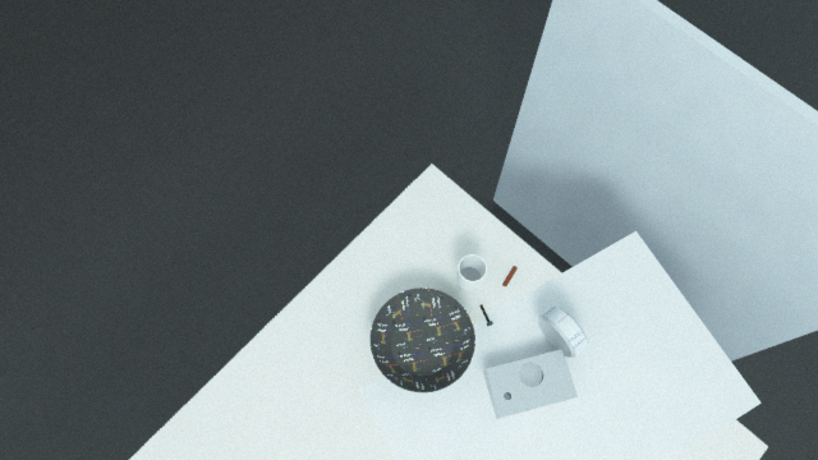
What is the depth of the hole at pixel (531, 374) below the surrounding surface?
15 millimetres
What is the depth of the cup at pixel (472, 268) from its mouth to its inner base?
59 millimetres
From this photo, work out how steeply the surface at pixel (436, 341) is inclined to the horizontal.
0 degrees
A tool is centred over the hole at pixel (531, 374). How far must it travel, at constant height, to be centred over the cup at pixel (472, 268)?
193 millimetres
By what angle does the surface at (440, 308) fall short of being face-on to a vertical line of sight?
54 degrees
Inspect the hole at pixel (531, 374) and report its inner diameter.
39 millimetres
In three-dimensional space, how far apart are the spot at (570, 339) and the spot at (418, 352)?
251 millimetres
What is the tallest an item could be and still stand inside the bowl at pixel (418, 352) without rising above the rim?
53 millimetres
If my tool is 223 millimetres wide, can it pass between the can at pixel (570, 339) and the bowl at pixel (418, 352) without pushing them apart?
no
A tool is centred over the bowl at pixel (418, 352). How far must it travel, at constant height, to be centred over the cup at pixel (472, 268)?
143 millimetres
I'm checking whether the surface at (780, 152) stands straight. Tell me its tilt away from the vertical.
0 degrees
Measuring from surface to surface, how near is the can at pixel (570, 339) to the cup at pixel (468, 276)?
109 millimetres
